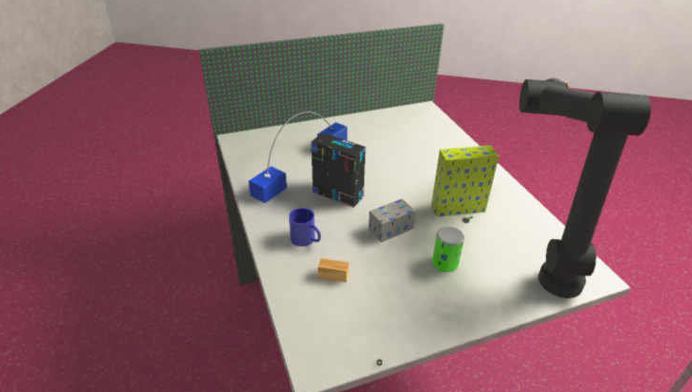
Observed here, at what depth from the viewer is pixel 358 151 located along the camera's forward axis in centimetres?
147.1

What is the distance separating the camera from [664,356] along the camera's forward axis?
83.85 inches

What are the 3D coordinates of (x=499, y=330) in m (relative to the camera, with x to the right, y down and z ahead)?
(0.380, 0.330, 1.205)

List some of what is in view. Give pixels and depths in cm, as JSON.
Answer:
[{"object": "block", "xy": [333, 270], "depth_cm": 130.4}, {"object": "mug", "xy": [305, 230], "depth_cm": 139.6}, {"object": "box", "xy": [464, 179], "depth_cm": 146.6}]

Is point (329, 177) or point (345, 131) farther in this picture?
point (345, 131)

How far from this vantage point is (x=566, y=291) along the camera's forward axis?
1.266m

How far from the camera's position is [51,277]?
96.95 inches

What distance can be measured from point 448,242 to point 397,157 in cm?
58.7

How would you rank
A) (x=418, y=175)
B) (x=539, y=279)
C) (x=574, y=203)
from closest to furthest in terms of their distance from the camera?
(x=574, y=203)
(x=539, y=279)
(x=418, y=175)

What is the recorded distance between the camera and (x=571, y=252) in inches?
48.28

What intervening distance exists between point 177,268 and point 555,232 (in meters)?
1.832

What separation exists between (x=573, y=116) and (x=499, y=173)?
23.08 inches

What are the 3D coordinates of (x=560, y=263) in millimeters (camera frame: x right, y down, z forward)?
(543, 170, 1232)

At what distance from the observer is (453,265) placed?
1339mm

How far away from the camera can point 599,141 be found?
1.080m

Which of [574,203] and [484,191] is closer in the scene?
[574,203]

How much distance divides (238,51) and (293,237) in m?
0.746

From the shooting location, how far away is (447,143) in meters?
1.893
